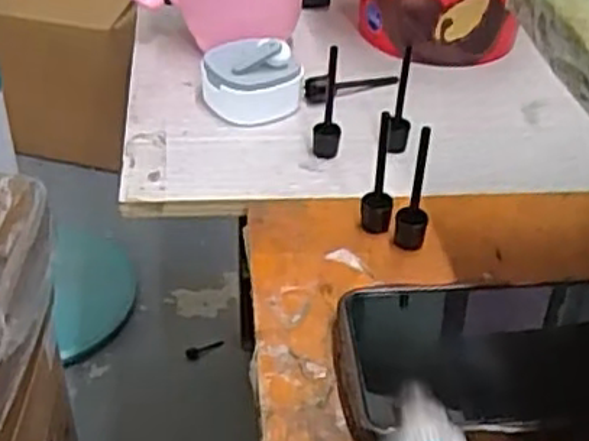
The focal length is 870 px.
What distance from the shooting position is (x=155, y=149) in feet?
1.546

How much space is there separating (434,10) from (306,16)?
0.364 feet

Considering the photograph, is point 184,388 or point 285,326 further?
point 184,388

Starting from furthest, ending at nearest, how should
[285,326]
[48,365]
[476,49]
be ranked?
[48,365], [476,49], [285,326]

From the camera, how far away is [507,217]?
0.425 m

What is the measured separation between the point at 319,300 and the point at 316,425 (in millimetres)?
68

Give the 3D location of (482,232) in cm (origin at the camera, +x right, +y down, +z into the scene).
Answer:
(9.0, 0.6, 41.4)

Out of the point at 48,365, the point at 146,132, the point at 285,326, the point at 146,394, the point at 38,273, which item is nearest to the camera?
the point at 285,326

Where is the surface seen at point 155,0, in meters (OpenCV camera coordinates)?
(-0.091, -0.144, 0.565)

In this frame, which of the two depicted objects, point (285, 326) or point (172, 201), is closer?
point (285, 326)

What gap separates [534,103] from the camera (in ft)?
1.741

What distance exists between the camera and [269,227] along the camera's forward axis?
1.382 feet

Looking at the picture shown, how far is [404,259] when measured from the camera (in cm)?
40.3

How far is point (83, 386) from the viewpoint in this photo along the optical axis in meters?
1.277

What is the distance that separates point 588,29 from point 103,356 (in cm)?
111.4

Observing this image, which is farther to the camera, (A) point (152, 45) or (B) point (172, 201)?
(A) point (152, 45)

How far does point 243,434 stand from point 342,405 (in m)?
0.852

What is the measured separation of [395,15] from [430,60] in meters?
0.038

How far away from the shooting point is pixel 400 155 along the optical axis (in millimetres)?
477

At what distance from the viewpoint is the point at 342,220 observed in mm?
426

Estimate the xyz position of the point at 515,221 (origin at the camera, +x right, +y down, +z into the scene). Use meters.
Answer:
(0.108, 0.001, 0.422)

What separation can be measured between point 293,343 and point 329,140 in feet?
0.459

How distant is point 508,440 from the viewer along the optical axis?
0.319 meters
